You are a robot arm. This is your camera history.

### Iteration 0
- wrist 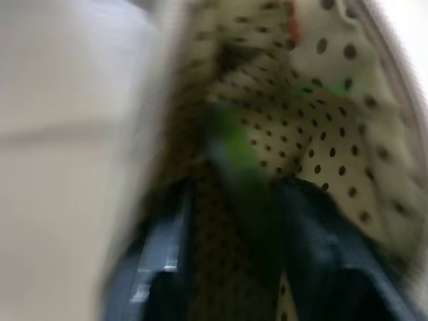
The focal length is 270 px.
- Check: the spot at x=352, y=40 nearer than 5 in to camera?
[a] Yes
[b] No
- a
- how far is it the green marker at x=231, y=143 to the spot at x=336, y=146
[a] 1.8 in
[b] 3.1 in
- a

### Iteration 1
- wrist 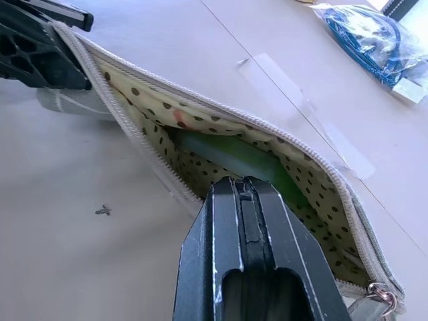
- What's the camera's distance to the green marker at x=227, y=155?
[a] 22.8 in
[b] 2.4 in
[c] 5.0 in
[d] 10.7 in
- c

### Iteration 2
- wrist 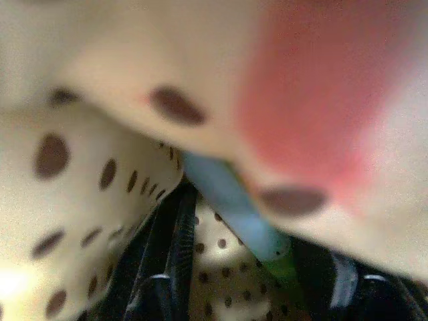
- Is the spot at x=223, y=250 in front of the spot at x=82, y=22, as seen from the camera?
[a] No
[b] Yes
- a

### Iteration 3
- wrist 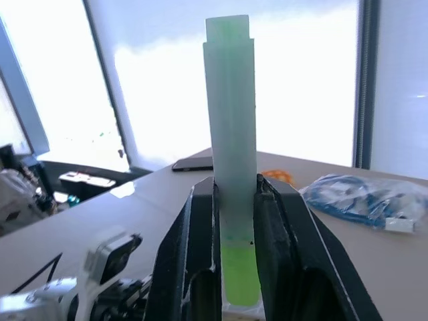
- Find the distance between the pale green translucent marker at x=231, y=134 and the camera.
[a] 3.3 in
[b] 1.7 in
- a
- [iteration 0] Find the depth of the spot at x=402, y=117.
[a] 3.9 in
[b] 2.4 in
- b
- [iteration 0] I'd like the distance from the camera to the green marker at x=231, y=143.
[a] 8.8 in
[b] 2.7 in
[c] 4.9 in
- c
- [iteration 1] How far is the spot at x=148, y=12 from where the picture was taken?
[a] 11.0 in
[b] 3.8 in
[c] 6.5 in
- a
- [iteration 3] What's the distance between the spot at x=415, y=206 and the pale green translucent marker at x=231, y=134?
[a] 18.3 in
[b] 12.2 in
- a
